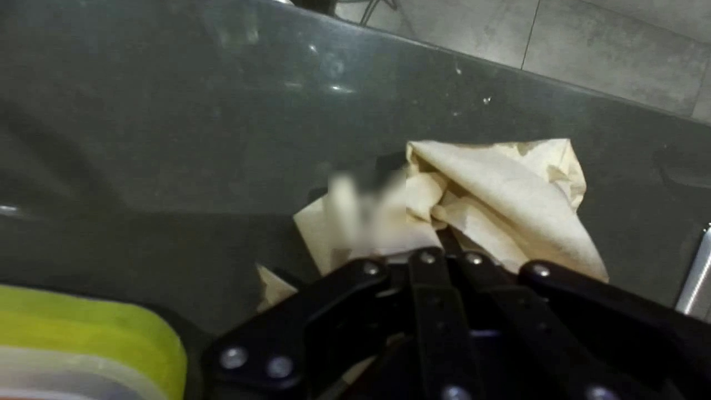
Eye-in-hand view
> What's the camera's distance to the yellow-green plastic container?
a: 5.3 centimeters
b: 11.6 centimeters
b: 11.6 centimeters
